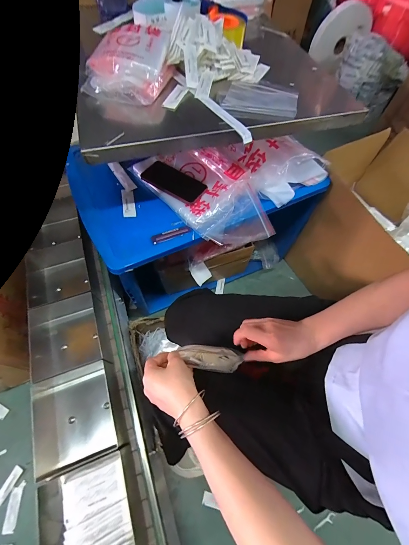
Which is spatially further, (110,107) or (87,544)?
(110,107)

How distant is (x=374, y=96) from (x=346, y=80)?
210 millimetres

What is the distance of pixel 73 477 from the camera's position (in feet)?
1.268

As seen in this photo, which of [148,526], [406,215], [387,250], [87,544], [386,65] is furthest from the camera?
[386,65]

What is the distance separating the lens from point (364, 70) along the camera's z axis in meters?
1.450

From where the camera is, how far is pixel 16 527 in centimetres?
61.7

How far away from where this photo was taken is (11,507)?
642 mm

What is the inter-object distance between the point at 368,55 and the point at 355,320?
1875mm

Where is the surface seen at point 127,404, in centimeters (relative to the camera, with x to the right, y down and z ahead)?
(-16.4, 28.1, 50.0)

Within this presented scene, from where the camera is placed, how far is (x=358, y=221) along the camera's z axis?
0.606 m

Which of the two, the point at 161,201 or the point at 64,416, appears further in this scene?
the point at 161,201

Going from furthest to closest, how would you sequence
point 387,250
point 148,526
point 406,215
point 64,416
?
point 406,215
point 387,250
point 64,416
point 148,526

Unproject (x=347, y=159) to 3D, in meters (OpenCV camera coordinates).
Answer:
(0.468, -0.371, 0.769)

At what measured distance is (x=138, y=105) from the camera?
477 mm

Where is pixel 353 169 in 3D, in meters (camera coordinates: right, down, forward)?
(0.511, -0.353, 0.809)

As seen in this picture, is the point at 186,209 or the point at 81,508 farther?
the point at 186,209

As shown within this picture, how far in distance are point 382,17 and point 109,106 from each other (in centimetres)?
238.0

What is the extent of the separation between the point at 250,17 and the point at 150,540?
1330 millimetres

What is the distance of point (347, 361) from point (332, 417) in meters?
0.088

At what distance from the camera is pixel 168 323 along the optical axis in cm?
50.0

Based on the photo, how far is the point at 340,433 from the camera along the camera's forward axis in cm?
34.6

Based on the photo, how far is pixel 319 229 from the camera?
771 millimetres

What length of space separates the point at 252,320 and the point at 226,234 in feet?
0.708
